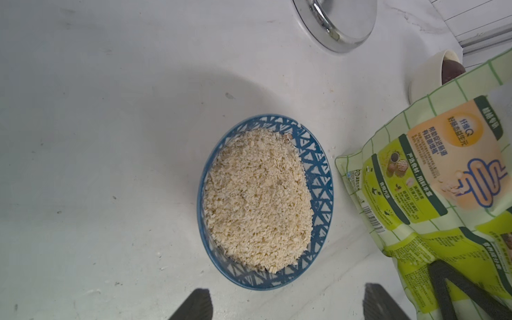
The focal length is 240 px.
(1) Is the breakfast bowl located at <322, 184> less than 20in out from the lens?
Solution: yep
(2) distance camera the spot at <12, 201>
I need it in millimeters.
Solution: 143
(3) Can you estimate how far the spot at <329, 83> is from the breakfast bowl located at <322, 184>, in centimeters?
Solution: 14.4
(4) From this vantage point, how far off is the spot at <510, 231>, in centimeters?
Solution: 14.9
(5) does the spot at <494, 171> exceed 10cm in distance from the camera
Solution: yep
